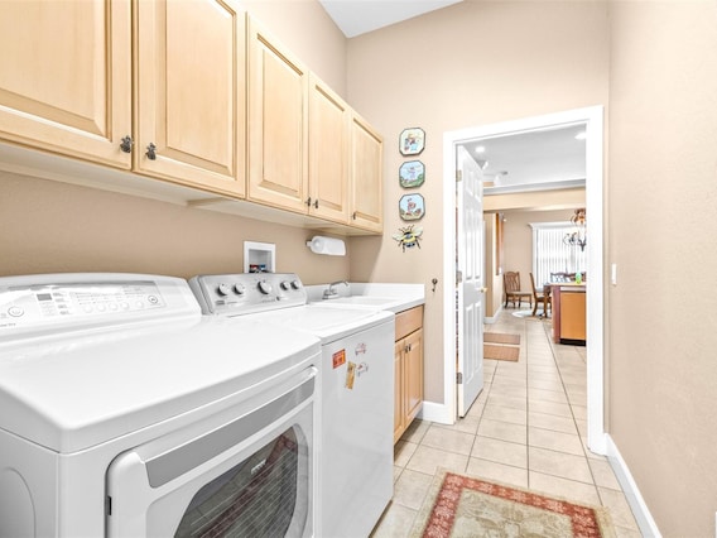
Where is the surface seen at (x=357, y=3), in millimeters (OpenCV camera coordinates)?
(-4, -1921, 2465)

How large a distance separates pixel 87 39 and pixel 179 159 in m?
0.35

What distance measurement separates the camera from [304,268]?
2.29m

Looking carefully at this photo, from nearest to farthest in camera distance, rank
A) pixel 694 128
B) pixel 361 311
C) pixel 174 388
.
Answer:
pixel 174 388 < pixel 694 128 < pixel 361 311

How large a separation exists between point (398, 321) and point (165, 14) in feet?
5.55

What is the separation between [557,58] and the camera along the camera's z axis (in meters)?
2.16

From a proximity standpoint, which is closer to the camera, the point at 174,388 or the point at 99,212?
the point at 174,388

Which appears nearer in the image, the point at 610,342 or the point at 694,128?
the point at 694,128

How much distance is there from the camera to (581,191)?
6.31 m

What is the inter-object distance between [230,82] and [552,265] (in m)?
10.5

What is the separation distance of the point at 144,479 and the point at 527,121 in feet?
8.44

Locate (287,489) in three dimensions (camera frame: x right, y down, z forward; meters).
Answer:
(-0.19, 0.60, 0.93)

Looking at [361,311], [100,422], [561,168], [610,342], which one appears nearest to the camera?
[100,422]

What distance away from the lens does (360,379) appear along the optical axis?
130cm

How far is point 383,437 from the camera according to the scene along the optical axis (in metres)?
1.51

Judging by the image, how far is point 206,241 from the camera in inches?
62.9

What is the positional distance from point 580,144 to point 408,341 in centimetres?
395

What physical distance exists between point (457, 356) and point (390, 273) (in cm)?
79

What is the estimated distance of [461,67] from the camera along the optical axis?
8.03 feet

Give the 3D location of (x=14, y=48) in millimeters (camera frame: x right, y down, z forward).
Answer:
(-770, -493, 772)

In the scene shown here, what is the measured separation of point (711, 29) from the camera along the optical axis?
945 millimetres

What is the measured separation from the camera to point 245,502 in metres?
0.78
